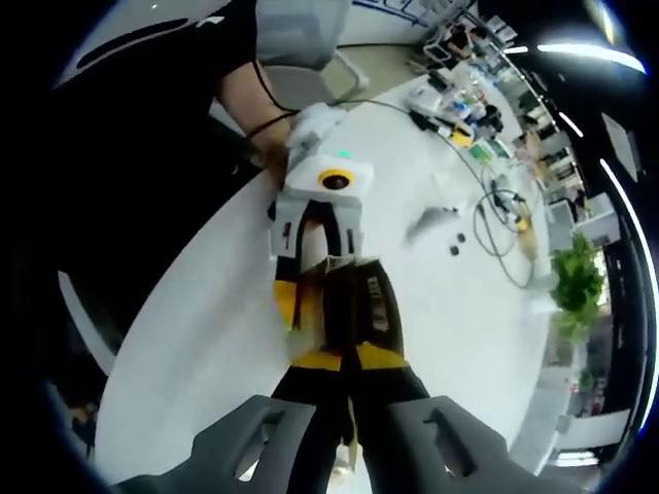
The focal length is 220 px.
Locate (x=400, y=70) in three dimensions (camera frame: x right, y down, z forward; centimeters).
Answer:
(84.1, -279.2, 252.4)

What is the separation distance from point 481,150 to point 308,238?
0.643 metres

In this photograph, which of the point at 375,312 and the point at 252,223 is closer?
the point at 375,312

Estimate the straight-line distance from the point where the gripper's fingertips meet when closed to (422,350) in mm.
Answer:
254

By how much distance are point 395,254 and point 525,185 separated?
104.7 centimetres

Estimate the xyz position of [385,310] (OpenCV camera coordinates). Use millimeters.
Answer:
(21, 34, 114)

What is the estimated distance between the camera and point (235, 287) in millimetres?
231

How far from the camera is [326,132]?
164mm

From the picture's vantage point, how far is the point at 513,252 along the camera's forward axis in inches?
22.57

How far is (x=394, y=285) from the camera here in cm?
32.9

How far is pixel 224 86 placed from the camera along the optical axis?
9.11 inches

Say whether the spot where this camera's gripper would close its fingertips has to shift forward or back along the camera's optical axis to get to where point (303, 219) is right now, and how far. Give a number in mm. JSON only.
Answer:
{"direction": "forward", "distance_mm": 80}

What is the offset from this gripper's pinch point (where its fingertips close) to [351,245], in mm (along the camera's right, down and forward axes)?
(-6, -58, 98)

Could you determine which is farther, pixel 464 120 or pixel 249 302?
pixel 464 120

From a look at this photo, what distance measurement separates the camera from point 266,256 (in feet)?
0.844

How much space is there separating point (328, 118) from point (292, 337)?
0.238m

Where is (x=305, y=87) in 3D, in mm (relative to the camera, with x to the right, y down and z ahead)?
(-207, -802, 869)

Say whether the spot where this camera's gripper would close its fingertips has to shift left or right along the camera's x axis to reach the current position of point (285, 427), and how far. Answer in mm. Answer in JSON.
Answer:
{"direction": "left", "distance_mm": 29}

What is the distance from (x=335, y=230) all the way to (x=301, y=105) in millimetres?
891

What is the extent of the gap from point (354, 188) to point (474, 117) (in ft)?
2.268

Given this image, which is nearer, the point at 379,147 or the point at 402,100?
the point at 379,147

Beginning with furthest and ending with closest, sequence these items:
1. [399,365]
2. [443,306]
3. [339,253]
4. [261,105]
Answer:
1. [443,306]
2. [261,105]
3. [339,253]
4. [399,365]

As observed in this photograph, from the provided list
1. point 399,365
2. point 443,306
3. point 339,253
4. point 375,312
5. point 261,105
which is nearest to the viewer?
point 399,365

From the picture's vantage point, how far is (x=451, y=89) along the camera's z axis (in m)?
0.551

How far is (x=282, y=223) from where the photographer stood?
19.9 centimetres

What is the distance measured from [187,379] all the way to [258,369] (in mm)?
95

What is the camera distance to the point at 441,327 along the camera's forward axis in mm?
351
